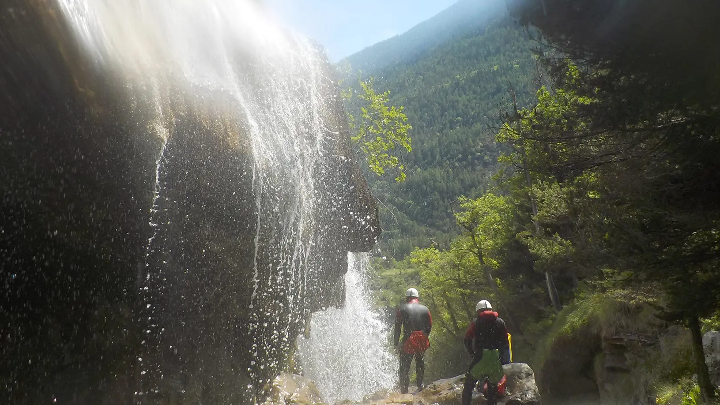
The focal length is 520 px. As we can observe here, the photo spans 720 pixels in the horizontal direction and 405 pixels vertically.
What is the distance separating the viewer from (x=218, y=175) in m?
7.69

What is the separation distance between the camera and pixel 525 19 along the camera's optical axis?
6.54 meters

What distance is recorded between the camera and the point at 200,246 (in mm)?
7643

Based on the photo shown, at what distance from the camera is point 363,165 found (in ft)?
71.1

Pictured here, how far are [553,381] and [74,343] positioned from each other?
16.9 m

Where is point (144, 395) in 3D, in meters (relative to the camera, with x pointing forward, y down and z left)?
(6.74, 2.43, 2.71)

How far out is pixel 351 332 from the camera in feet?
80.9

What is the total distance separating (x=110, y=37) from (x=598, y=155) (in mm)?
5896

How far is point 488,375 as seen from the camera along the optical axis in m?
7.85

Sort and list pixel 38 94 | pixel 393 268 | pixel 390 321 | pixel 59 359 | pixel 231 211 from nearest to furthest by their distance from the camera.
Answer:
pixel 38 94
pixel 59 359
pixel 231 211
pixel 390 321
pixel 393 268

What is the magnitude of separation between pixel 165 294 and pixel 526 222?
2032 centimetres

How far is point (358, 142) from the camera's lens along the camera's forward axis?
62.4 ft

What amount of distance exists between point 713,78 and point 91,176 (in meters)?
6.49

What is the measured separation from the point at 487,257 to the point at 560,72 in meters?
19.6

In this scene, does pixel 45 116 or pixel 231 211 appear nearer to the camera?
pixel 45 116

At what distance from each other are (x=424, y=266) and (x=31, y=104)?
27.0m

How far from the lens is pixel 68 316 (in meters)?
6.02

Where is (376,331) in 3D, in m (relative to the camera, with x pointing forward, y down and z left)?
(38.98, 9.62, -1.28)

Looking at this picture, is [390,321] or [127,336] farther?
[390,321]

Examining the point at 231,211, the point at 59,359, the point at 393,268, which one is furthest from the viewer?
the point at 393,268

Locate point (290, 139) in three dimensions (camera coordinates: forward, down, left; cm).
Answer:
(930, -113, 123)

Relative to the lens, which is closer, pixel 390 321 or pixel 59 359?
pixel 59 359

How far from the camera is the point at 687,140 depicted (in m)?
5.08
